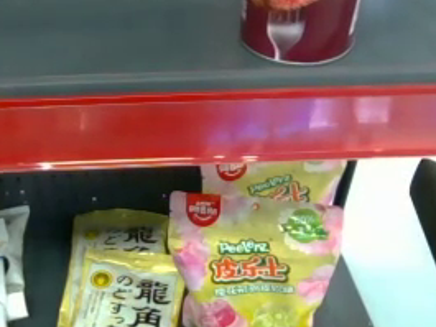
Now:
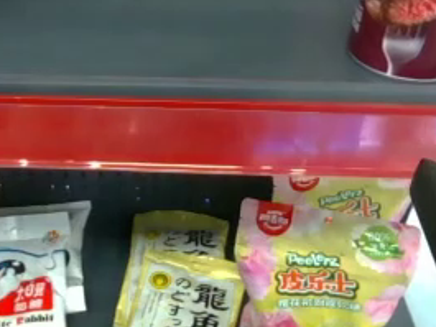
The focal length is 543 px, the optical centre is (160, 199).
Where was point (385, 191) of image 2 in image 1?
[312, 175]
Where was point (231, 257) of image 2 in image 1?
[167, 250]
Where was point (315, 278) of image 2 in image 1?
[247, 265]
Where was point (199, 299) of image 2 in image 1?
[141, 295]
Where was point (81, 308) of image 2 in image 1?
[23, 314]
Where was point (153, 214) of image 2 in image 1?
[93, 214]
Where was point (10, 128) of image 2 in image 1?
out of view
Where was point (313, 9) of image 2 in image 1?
[210, 0]
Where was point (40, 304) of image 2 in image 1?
out of view
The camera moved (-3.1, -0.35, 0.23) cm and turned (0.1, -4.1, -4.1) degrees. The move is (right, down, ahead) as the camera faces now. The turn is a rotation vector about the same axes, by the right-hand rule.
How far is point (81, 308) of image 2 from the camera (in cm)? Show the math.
Same point in image 1: (23, 314)
Lens distortion: small
Without the rotation = (23, 314) rotated by (-0.1, 4.1, 4.1) degrees = (56, 305)
Parallax in x = 56 - 81 = -25 px
Pixels from centre = 56 - 160 = -104 px
Depth = (focal length × move right - pixels from centre × move ahead) / parallax = (543 × (-3.1) - (-104) × 0.23) / (-25) = (-1683.3 - (-23.92)) / (-25) = -1659.38 / (-25) = 66.4 cm
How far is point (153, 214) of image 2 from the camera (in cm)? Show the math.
Same point in image 1: (93, 214)
Lens distortion: small
Without the rotation = (93, 214) rotated by (-0.1, 4.1, 4.1) degrees = (131, 211)
Parallax in x = 131 - 153 = -22 px
Pixels from centre = 131 - 160 = -29 px
Depth = (focal length × move right - pixels from centre × move ahead) / parallax = (543 × (-3.1) - (-29) × 0.23) / (-22) = (-1683.3 - (-6.67)) / (-22) = -1676.63 / (-22) = 76.2 cm
